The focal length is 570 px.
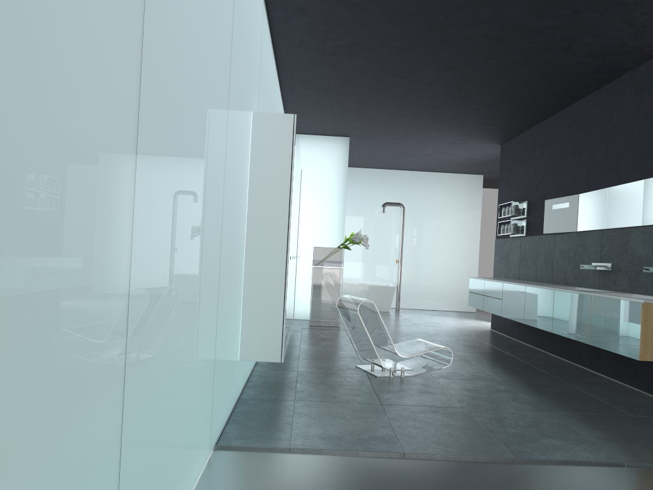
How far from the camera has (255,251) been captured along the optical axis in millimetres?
5022

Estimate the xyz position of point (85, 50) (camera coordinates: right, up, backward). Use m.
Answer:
(-0.59, 0.51, -1.39)

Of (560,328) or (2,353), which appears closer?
(2,353)

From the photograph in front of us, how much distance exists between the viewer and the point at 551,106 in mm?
8630

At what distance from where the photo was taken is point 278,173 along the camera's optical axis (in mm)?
5029

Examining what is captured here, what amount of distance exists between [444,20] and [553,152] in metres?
4.15

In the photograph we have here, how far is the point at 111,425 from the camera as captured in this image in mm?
1736

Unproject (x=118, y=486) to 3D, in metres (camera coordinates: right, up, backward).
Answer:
(-0.67, -0.74, -1.84)

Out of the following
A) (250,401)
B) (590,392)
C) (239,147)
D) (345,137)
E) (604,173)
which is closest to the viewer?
(239,147)

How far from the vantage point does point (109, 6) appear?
1.53 m

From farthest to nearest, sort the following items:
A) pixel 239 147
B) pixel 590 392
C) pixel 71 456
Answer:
pixel 590 392, pixel 239 147, pixel 71 456

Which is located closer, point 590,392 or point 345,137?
point 590,392

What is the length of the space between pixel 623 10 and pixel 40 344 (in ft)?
19.3

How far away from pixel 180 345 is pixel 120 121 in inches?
49.5

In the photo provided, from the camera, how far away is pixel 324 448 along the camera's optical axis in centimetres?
390

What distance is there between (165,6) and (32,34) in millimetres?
1059

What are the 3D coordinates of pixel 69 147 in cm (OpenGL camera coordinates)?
(-60, 26, -133)

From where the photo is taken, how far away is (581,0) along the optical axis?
5180 millimetres

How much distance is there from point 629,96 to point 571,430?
14.4 feet

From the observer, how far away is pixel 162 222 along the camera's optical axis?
86.8 inches

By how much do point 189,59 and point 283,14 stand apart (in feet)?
12.1

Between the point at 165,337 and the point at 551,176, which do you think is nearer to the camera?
the point at 165,337

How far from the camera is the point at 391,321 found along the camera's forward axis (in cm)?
1207
